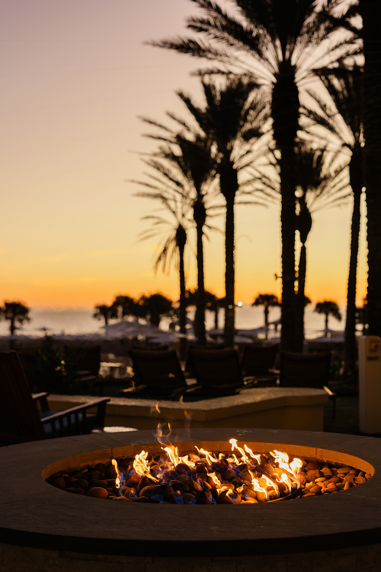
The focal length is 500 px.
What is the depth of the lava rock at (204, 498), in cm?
269.1
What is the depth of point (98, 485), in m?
2.977
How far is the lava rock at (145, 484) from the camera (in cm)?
294.3
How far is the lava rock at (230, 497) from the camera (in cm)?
267.6
